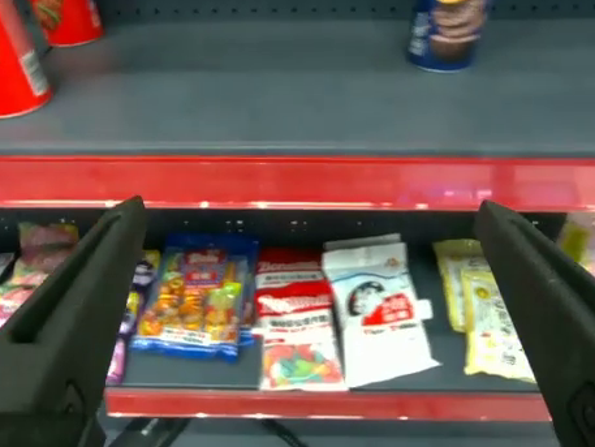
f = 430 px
In camera coordinates, the spot at column 297, row 52 has a depth of 47.1 cm.
Going straight from the spot at column 236, row 432 to the spot at column 435, row 360 covers 52.2 cm.
Along the camera's viewing axis, the spot at column 159, row 280 is 70.4 cm out.
Depth comparison of the spot at column 236, row 432 and the spot at column 254, row 39: the farther is the spot at column 236, row 432.
From the viewpoint of this photo, the spot at column 435, row 360 is 65.6 cm away.
Seen from the camera, the spot at column 227, row 197 lies at a depth of 33.2 cm.
The spot at column 80, row 41 appears at a camera distance of 48.6 cm.
